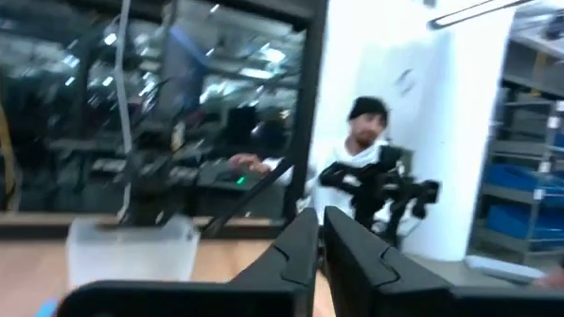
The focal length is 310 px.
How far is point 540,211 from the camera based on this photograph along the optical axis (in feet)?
9.264

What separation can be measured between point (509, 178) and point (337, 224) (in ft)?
11.742

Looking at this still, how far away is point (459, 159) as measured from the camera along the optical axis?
2.157 m

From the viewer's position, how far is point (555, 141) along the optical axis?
9.294ft

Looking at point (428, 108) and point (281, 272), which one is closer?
point (281, 272)

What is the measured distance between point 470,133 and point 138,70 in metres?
2.121

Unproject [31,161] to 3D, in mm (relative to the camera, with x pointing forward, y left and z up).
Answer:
(1102, 899, -10)

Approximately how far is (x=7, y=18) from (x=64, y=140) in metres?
0.436

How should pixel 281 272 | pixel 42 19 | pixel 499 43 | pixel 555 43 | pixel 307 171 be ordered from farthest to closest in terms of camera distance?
pixel 555 43, pixel 499 43, pixel 42 19, pixel 307 171, pixel 281 272

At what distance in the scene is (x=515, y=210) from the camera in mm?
2823

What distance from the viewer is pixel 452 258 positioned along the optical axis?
230.1 cm

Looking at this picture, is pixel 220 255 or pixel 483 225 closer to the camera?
pixel 220 255

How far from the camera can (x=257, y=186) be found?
2.502 ft

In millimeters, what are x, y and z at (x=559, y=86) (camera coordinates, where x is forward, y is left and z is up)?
(2839, -2624, 680)

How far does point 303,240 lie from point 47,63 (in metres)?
1.372

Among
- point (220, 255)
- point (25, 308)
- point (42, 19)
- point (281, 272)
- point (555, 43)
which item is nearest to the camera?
point (281, 272)

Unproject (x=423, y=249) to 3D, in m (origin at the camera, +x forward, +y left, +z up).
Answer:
(2.309, -1.082, -0.695)

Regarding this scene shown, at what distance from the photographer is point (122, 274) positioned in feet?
1.556

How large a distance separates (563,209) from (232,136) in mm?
3356

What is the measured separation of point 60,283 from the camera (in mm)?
475

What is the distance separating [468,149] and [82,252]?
2.360 m

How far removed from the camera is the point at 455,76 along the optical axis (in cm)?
209.0

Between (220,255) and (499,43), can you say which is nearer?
(220,255)
